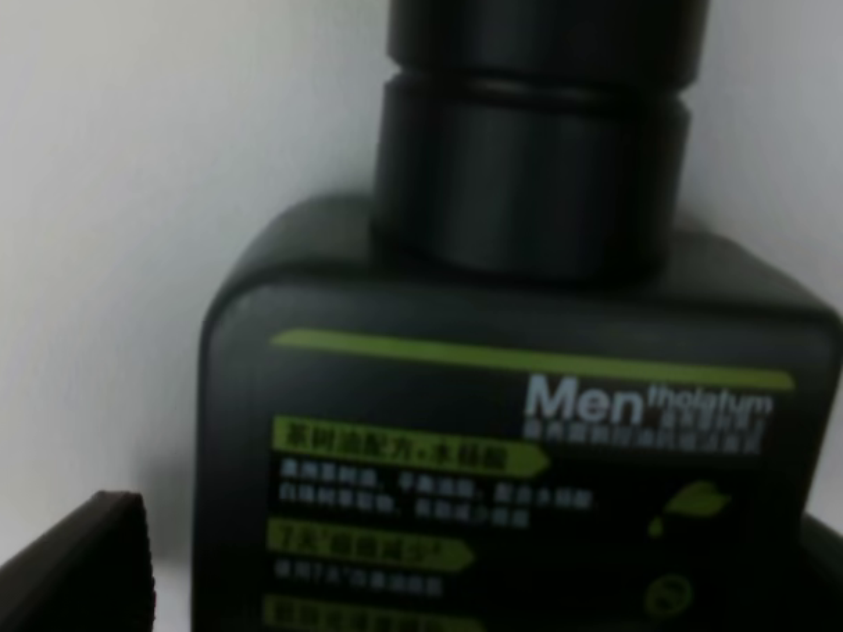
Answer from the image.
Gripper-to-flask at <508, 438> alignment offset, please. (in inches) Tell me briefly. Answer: About 0.2 in to the right and 1.3 in up.
